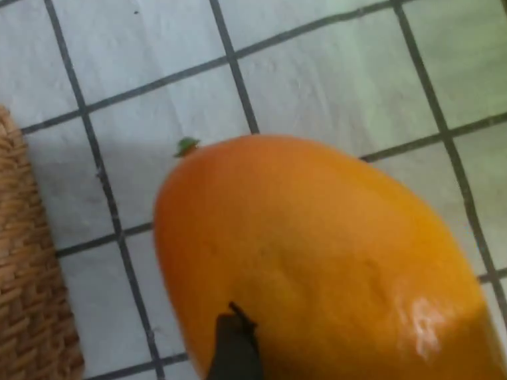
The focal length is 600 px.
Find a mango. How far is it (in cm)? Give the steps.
Pixel: (325, 280)
Edges: (166, 286), (480, 286)
Apparent size = 480 - 166 = 314 px
Physical size ≈ 6.2 cm
Distance from the camera = focal length * physical size / apparent size = 600 * 6.2 / 314 = 11.8 cm
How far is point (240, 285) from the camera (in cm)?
11.7
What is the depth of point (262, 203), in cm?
11.7
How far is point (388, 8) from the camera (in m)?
0.180
